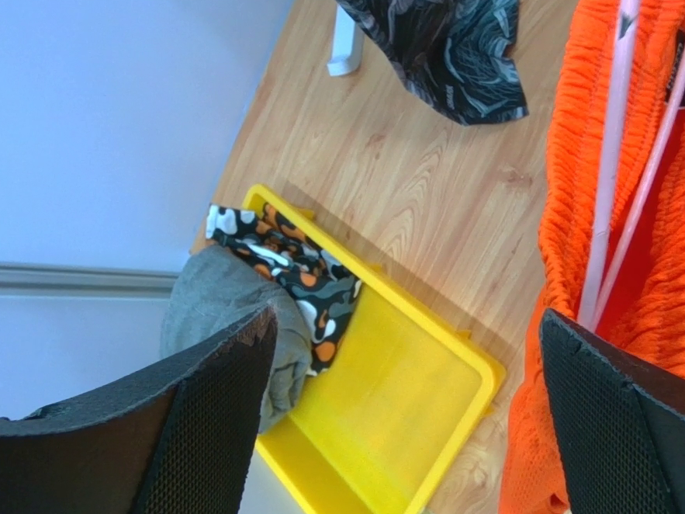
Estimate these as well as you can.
[INFO] nearer item, the yellow tray at x=409, y=419 vs pixel x=279, y=110: The yellow tray at x=409, y=419
[INFO] camera range gap pixel x=430, y=258 over pixel x=70, y=421: 43.8 cm
[INFO] depth of pixel x=147, y=140: 68.3 cm
[INFO] pixel x=279, y=110 ↔ the yellow tray at x=409, y=419 distance: 43.2 cm
[INFO] pixel x=32, y=296 depth: 66.6 cm
[INFO] camera-to-pixel x=199, y=170 distance: 74.8 cm
[INFO] depth of pixel x=234, y=479: 11.9 cm
